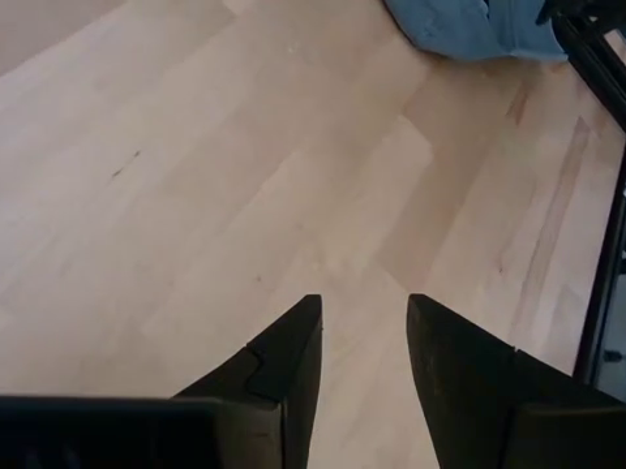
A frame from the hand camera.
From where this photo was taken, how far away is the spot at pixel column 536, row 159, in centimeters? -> 46.6 cm
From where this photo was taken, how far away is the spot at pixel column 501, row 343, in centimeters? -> 7.5 cm
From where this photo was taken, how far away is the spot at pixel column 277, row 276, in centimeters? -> 27.5 cm
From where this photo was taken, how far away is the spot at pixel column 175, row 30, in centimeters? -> 28.6 cm
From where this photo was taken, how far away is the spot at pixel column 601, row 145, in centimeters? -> 55.5 cm
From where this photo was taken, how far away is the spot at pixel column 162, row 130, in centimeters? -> 26.3 cm
